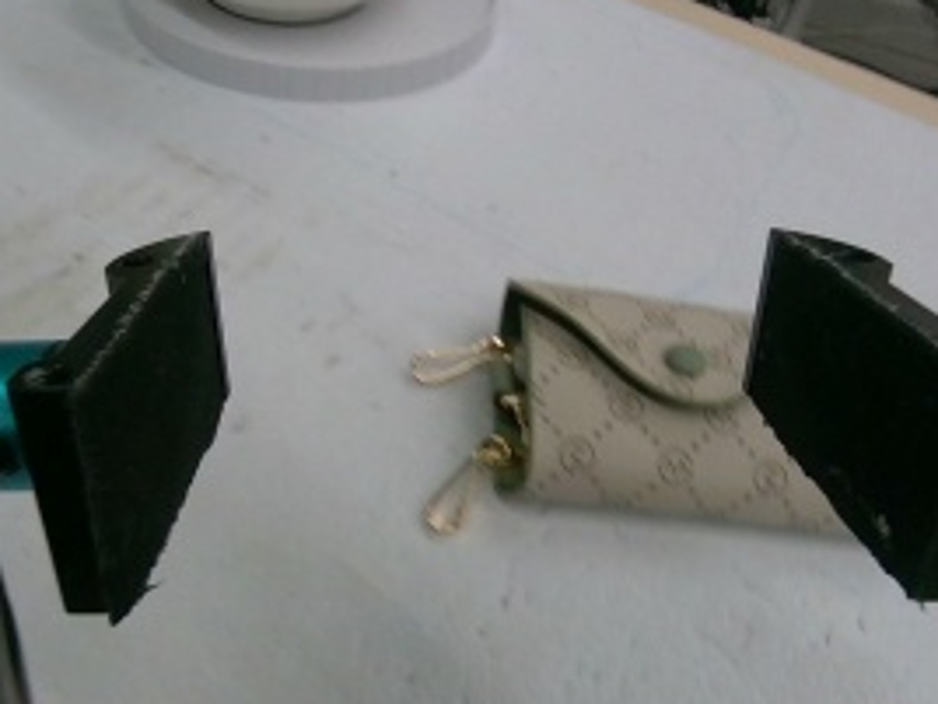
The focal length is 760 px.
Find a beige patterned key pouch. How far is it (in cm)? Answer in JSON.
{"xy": [631, 429], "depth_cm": 18.3}
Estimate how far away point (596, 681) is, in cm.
16.6
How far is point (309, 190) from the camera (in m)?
0.260
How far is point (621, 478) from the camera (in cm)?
18.1
